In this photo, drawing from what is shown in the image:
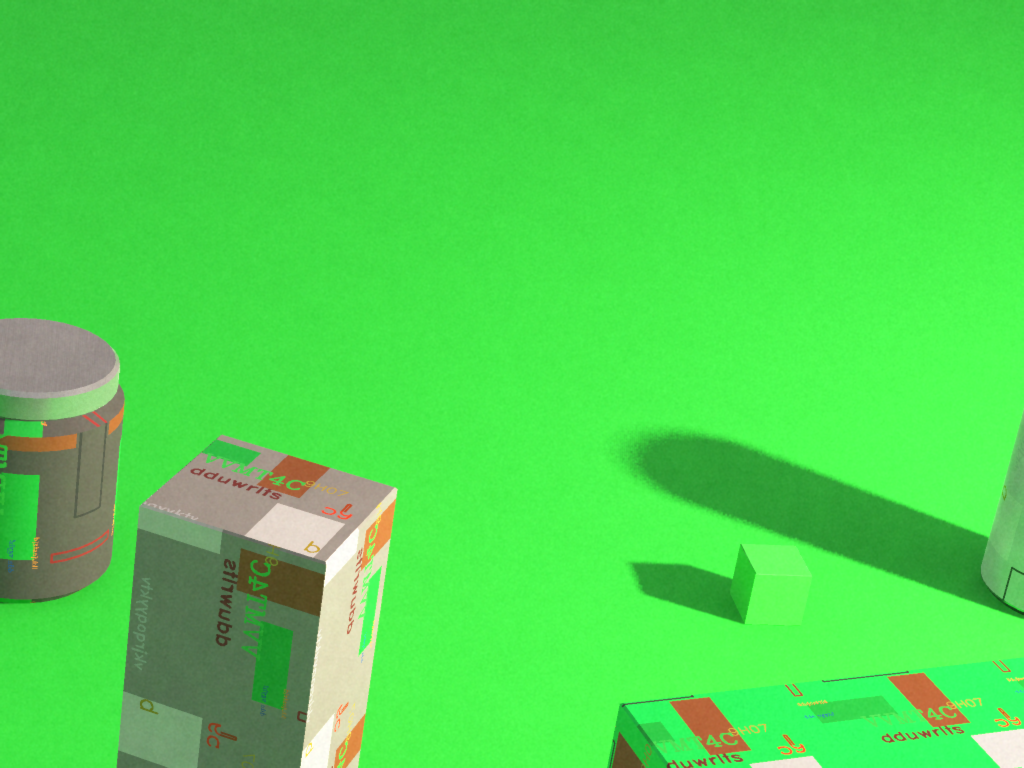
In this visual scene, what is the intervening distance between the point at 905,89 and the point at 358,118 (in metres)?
0.534

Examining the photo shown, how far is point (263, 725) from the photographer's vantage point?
2.673 feet

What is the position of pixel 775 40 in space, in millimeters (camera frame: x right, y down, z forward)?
(238, -310, 2106)

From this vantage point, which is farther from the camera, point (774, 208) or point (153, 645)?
point (774, 208)

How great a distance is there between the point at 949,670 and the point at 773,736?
0.082 meters

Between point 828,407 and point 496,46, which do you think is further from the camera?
point 496,46

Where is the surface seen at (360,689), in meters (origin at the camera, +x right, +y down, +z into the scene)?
(-0.056, 0.113, 0.861)

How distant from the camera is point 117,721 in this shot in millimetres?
1023

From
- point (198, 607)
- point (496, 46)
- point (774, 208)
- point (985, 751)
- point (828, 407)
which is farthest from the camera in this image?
point (496, 46)

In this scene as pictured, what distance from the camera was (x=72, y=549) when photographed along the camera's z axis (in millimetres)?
1089

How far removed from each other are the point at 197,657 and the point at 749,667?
399 mm

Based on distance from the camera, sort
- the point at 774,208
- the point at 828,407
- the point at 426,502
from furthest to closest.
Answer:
the point at 774,208, the point at 828,407, the point at 426,502

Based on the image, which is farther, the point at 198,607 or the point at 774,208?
the point at 774,208

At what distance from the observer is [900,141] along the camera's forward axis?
1900mm

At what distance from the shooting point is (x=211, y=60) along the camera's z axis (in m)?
1.831

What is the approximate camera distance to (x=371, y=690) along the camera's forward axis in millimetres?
1074

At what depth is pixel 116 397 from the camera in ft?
3.578

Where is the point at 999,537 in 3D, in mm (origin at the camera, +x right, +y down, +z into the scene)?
(256, 81, 1227)

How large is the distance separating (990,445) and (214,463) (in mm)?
698

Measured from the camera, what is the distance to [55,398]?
3.446 ft

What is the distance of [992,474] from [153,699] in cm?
68.4

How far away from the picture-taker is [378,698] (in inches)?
42.08

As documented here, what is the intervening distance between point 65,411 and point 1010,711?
484mm
